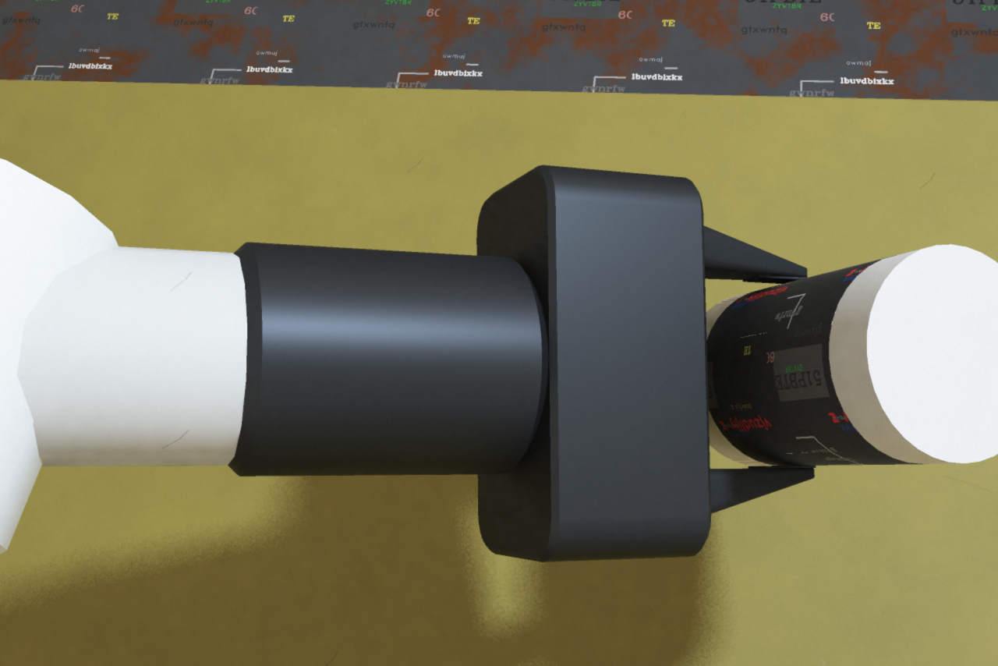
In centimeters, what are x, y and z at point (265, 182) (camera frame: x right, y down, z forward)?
(-10.3, -6.6, 54.2)

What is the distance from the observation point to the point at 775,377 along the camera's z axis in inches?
13.02

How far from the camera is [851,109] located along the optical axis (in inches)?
20.49

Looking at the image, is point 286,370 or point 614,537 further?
point 614,537

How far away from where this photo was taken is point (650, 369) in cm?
31.5

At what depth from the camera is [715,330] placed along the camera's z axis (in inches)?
14.43

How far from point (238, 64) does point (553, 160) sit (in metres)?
1.12

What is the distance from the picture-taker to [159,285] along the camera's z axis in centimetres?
28.0

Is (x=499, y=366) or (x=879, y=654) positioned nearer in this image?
(x=499, y=366)

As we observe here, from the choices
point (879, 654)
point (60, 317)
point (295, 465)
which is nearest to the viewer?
point (60, 317)

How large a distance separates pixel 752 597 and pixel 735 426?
0.347 feet

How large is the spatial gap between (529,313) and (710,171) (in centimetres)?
23.4

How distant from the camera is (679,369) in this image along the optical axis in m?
0.32

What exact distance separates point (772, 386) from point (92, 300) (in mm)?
176

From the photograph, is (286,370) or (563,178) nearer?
(286,370)

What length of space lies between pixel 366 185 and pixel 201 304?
0.855ft

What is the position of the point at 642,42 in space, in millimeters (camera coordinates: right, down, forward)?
(173, -352, 1489)

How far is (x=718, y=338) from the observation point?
362mm

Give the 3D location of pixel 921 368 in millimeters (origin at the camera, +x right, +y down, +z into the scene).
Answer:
(103, 9, 300)

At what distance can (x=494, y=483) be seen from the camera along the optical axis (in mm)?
340

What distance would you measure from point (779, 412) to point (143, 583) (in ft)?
0.86

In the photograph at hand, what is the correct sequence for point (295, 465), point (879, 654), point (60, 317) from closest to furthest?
point (60, 317) < point (295, 465) < point (879, 654)

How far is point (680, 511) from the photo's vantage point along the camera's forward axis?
1.029 feet
